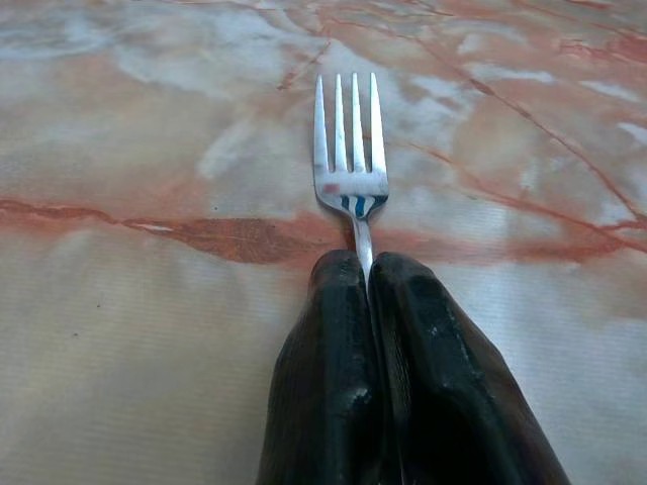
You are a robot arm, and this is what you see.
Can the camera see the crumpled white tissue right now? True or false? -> false
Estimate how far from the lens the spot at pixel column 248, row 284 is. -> 10.7 centimetres
